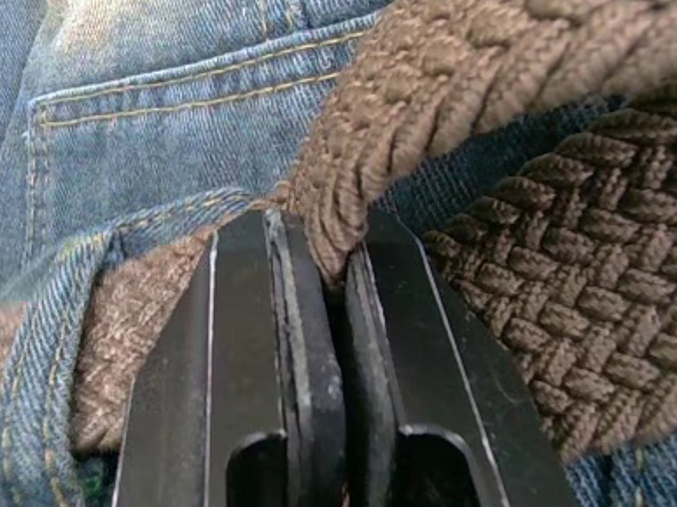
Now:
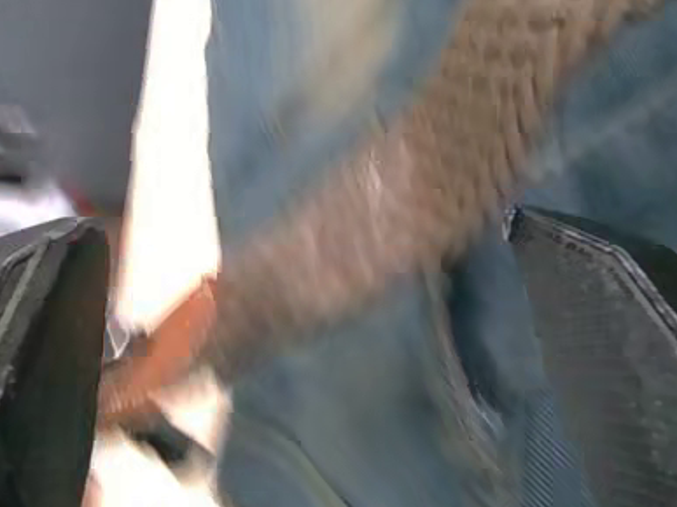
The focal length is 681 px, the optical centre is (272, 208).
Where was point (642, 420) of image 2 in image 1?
on the gripper
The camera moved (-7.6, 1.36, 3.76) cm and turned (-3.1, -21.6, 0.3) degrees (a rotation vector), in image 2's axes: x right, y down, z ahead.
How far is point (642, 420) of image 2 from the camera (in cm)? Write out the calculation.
In image 1: it moves with the camera, so can't triangulate
Depth ≈ 6.9 cm
